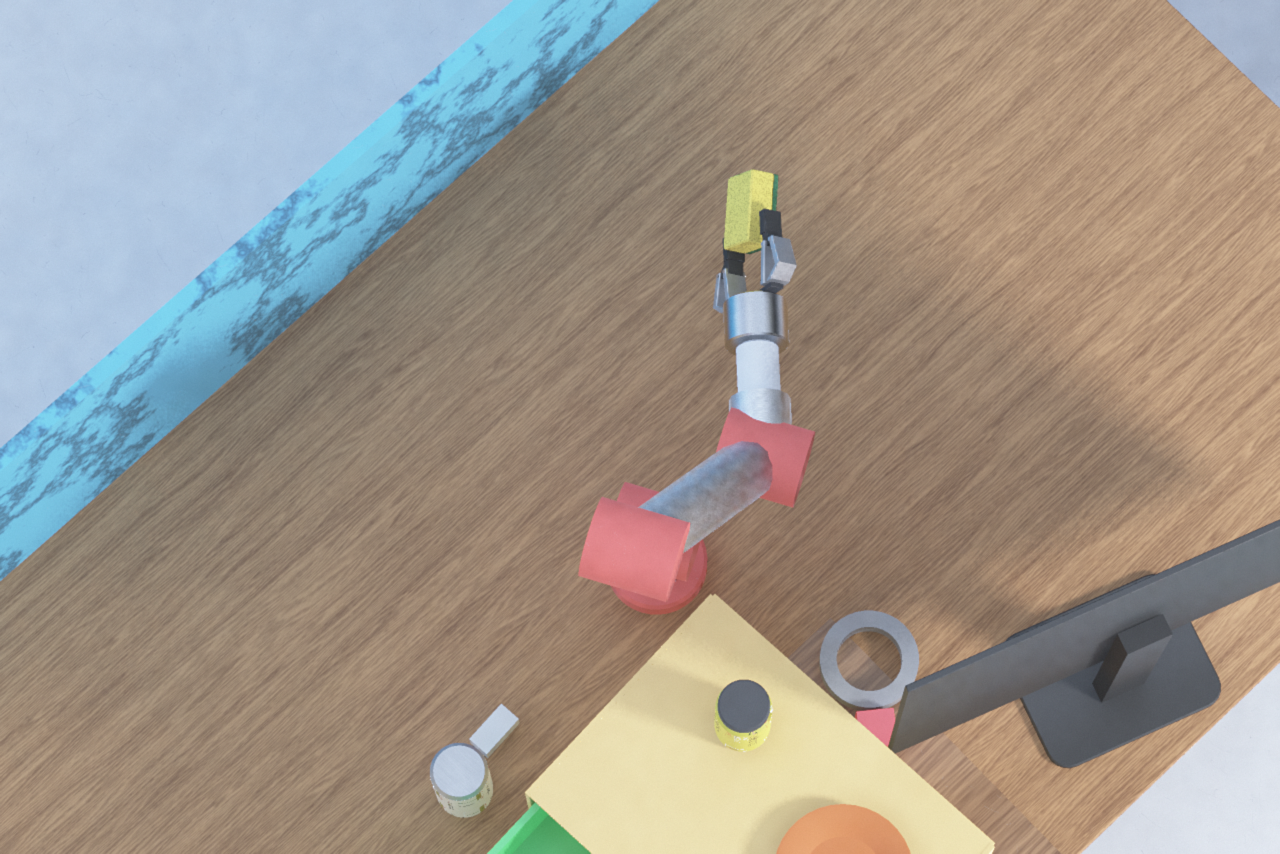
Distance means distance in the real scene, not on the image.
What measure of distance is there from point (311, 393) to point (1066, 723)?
3.181 feet

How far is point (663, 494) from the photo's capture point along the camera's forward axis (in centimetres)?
417.4

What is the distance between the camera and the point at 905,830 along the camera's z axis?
418.2 cm

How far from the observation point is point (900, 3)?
15.410 feet

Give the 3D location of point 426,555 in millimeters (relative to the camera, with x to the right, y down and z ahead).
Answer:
(-250, 151, 4520)

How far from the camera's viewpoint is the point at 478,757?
433.2 cm

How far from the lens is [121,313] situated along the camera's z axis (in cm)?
532.0

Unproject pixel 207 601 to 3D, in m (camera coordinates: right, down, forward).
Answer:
(-0.506, 0.204, 4.507)

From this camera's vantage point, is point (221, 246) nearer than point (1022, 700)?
No

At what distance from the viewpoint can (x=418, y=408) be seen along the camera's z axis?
4.567m

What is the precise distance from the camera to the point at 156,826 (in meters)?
4.438

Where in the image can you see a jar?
[743, 715]

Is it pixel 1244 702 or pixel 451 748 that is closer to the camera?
pixel 451 748

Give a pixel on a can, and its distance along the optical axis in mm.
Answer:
(461, 780), 4325 mm

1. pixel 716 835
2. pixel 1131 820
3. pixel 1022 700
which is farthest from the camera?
pixel 1131 820

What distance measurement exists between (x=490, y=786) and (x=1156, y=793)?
1135 millimetres

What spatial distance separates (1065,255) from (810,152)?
33.1 centimetres

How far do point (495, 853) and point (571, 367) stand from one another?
2.153 ft

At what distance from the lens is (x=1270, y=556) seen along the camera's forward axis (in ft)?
13.678
